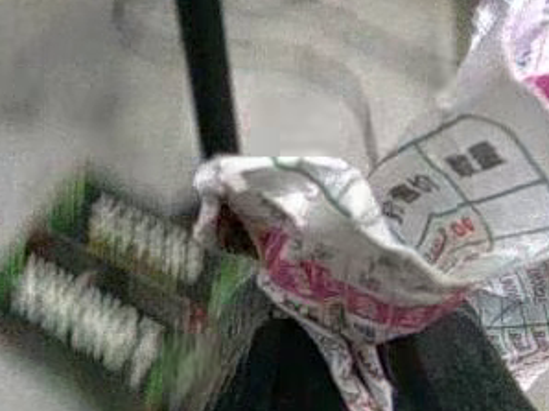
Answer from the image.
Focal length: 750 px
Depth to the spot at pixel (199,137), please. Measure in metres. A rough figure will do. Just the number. 0.67
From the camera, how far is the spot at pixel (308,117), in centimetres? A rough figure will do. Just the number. 96
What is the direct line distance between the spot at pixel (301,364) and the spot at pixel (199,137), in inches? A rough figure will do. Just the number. 24
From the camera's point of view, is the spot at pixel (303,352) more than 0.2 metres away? no
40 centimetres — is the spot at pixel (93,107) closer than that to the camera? no
